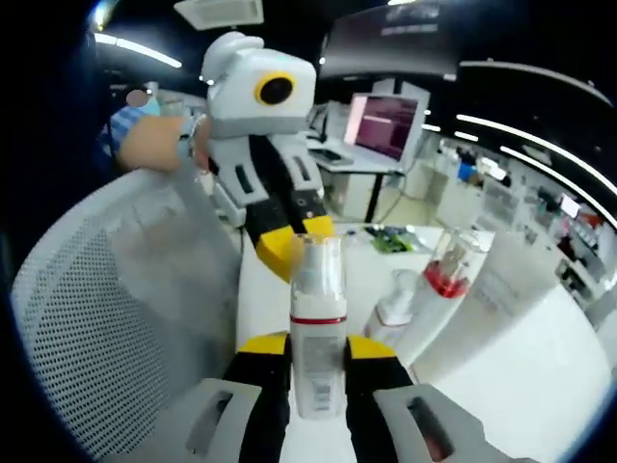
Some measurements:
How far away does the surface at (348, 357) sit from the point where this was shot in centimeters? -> I'd estimate 8.9 centimetres.
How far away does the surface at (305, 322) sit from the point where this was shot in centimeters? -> I'd estimate 9.7 centimetres.
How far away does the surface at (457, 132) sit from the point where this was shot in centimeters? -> I'd estimate 321.6 centimetres.
